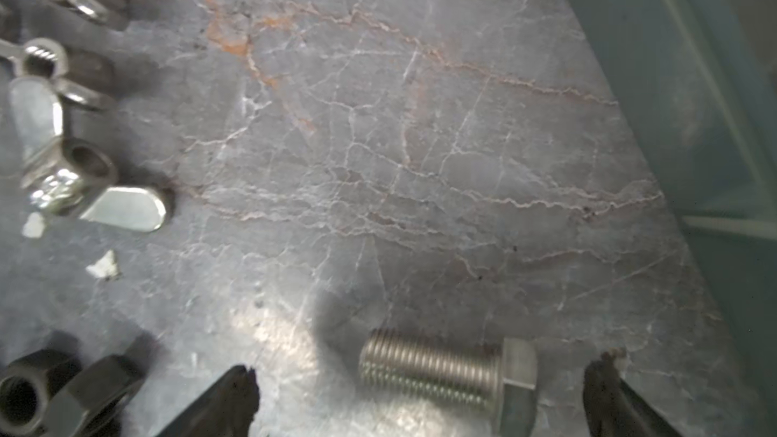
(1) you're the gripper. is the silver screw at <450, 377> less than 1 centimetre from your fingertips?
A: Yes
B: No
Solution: B: No
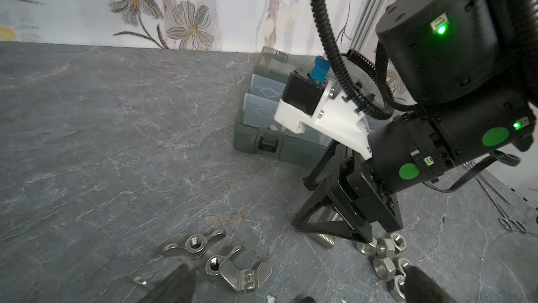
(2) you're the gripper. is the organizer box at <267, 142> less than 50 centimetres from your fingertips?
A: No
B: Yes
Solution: B: Yes
